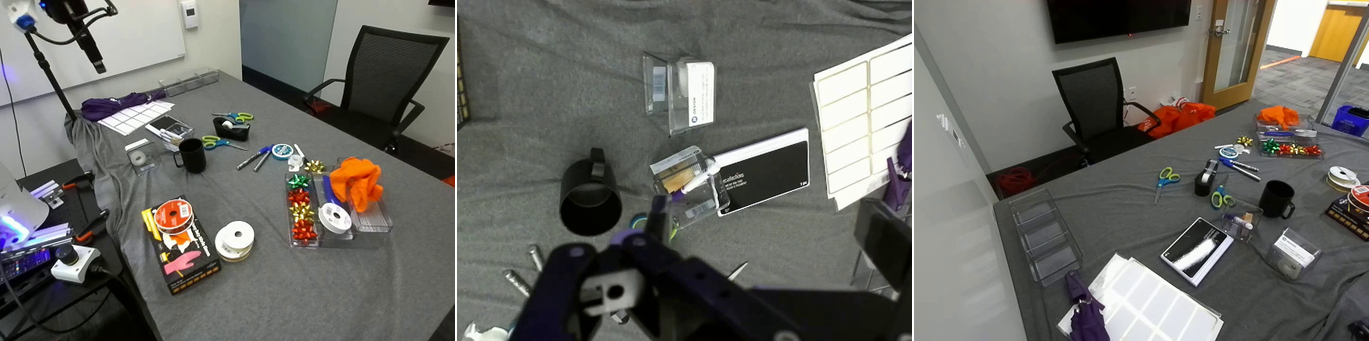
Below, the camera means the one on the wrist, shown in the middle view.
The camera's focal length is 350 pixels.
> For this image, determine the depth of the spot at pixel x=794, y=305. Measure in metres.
0.088
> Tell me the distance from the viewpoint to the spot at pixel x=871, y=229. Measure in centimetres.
14.4
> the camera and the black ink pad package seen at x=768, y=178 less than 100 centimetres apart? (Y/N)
Y.
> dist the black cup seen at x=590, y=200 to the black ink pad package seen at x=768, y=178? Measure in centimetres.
33.0
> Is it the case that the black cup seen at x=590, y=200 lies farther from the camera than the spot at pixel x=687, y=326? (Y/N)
Y.
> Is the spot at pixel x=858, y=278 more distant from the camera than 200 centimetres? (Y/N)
N.
